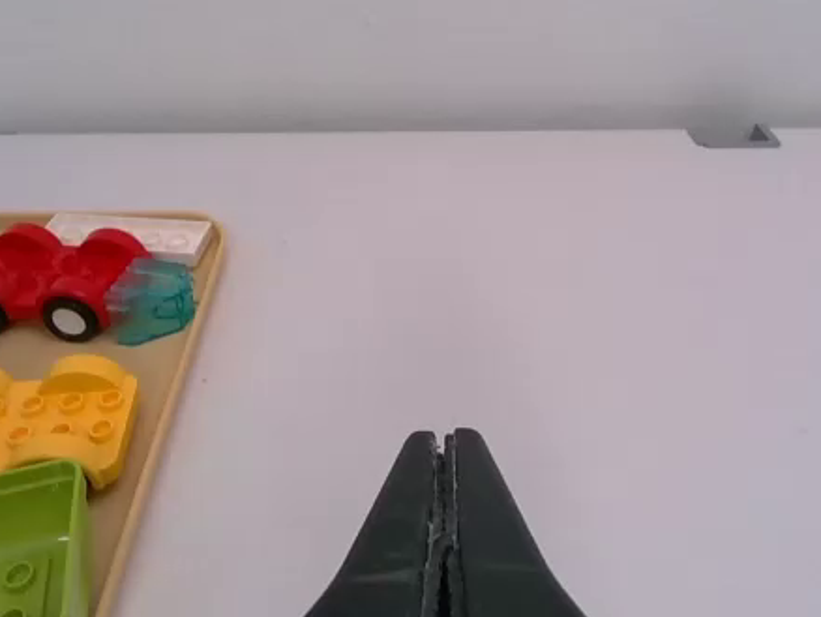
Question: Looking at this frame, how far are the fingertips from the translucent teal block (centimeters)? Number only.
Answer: 30.1

